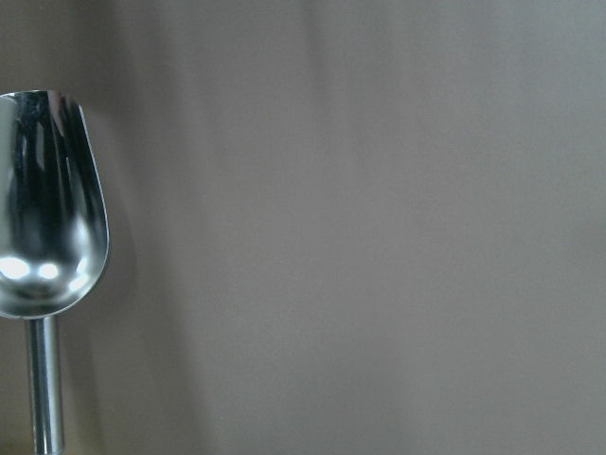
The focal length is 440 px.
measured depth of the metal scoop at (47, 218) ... 10.7 in.
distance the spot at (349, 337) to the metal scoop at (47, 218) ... 9.0 in.
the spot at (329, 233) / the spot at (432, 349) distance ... 5.1 in.
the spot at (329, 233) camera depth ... 12.9 in.
